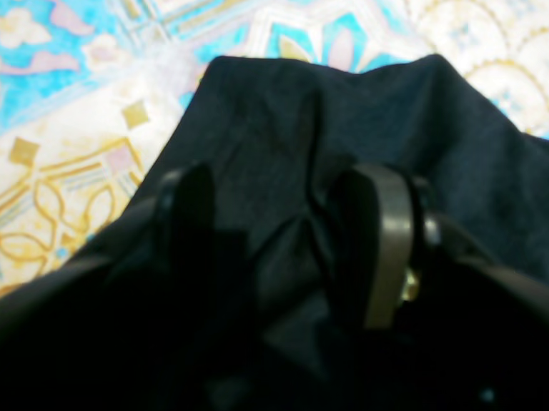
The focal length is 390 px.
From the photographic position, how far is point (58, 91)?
124mm

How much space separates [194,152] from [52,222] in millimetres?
47

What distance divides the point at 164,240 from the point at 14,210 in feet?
0.209

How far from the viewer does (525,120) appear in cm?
13.1

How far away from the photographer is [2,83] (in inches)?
4.87

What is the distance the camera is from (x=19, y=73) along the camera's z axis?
4.90 inches

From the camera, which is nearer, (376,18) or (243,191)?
(243,191)

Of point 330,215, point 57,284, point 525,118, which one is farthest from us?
point 525,118

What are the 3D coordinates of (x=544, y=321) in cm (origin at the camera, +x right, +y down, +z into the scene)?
(4.2, 1.8, 5.8)

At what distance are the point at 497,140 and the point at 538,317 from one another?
0.073 meters

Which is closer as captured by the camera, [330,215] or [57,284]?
[57,284]

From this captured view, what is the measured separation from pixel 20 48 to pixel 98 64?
0.080ft

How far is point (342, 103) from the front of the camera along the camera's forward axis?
11.6 centimetres

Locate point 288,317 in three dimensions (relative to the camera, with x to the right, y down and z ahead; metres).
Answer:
(0.004, 0.030, 0.105)

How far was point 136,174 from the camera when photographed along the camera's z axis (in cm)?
12.1

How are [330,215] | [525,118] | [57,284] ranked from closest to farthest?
1. [57,284]
2. [330,215]
3. [525,118]

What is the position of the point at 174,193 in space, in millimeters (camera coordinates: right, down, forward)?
(-22, -3, 86)

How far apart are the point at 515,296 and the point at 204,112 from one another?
0.307 ft

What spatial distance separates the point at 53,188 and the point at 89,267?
6.0cm

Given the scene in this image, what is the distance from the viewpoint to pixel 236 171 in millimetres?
112

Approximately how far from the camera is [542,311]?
59 millimetres

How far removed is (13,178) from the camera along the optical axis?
119 mm

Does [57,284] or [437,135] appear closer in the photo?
[57,284]
